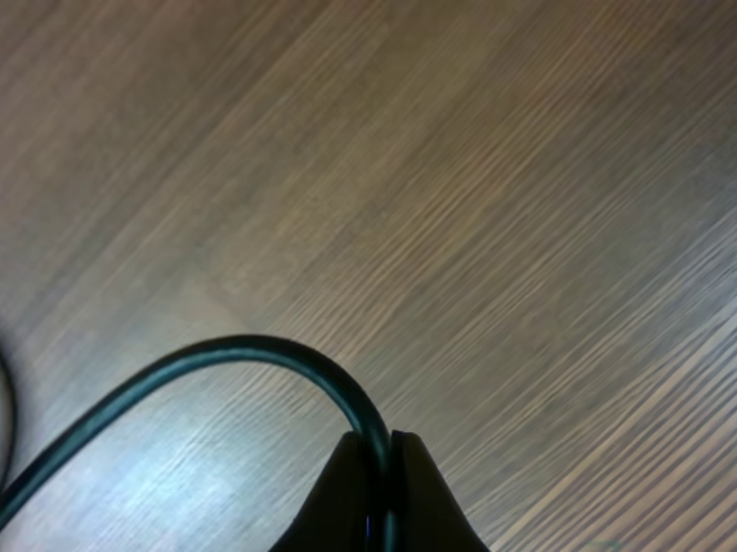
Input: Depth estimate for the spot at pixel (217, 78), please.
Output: 0.275 m.
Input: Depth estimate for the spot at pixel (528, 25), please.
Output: 0.245 m.
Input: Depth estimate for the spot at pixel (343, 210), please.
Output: 0.264 m.
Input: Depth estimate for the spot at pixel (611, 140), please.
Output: 0.239 m.
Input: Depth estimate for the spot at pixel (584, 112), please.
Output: 0.241 m.
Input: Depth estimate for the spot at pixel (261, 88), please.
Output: 0.270 m.
